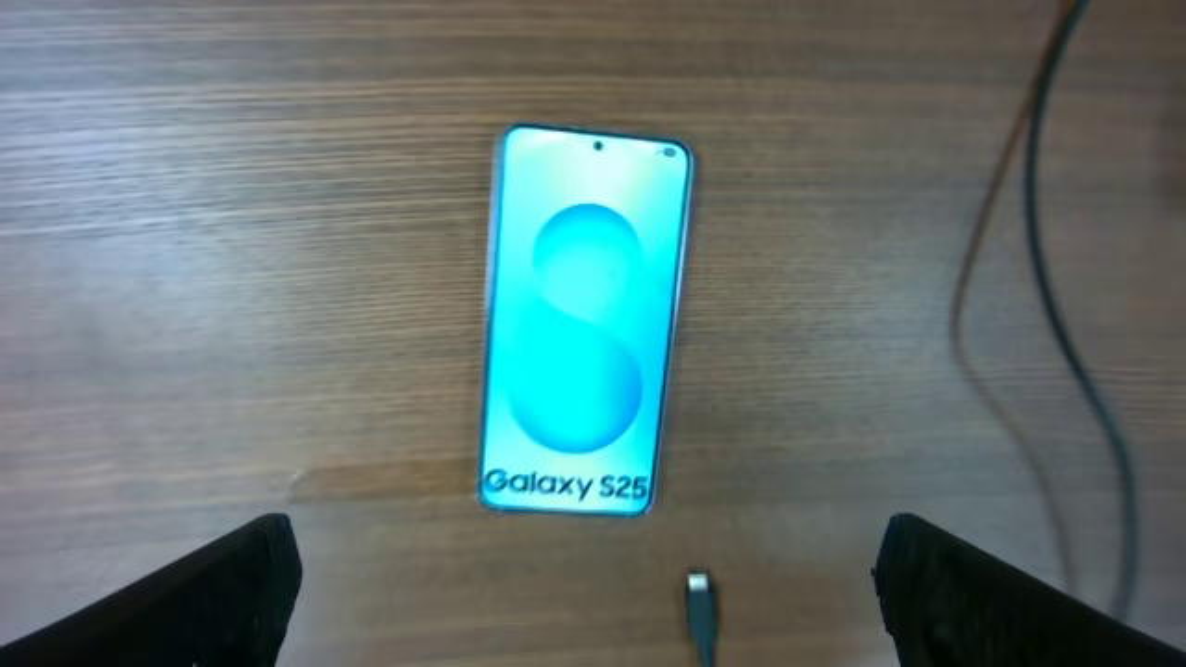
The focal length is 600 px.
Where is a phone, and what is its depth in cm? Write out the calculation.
Position in the image: (590, 197)
Opposite edges: (561, 511), (597, 132)
Span in the image = sqrt((597 - 561)^2 + (511 - 132)^2) = 381 px
Actual span ≈ 14.5 cm
Depth = focal length * actual span / span in the image = 600 * 14.5 / 381 = 22.8 cm
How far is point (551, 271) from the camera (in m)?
0.222
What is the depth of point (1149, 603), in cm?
28.7
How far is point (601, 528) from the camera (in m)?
0.250
